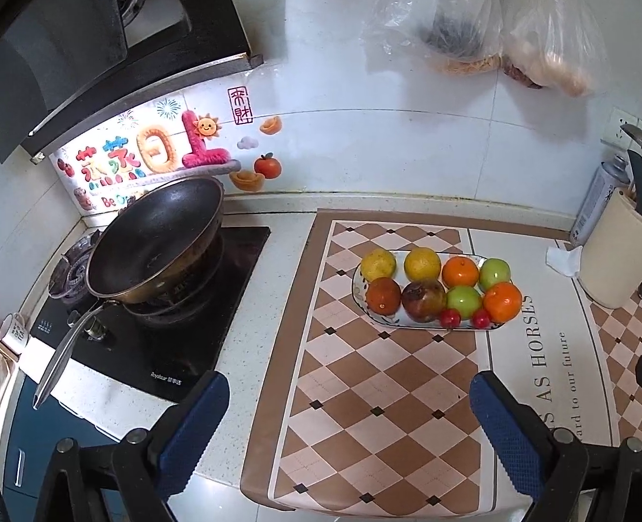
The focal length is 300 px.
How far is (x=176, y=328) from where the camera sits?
0.481 meters

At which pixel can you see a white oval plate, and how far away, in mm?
[358,280], 478 mm

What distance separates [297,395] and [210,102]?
561mm

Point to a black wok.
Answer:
(157, 243)

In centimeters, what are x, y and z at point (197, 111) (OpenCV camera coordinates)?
(-26.4, -31.6, 53.0)

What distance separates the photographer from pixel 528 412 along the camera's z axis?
0.068 m

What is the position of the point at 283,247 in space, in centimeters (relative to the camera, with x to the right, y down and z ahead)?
(-7.6, -2.8, 59.3)

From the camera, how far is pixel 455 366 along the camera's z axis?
0.374 metres

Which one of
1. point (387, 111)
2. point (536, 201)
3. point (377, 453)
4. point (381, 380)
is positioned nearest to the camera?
point (377, 453)

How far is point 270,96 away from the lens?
1.613 feet

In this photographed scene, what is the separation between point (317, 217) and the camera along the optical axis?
646 millimetres

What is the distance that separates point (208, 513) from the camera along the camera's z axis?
79.1 centimetres

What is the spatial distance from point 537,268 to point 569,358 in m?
0.201

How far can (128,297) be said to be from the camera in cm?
38.0

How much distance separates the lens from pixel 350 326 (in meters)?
0.447

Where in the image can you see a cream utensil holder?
[624, 253]

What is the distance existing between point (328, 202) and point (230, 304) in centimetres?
30.1

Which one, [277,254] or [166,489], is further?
[277,254]

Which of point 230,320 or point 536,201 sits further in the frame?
point 536,201

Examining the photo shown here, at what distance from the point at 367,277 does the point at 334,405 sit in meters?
0.201
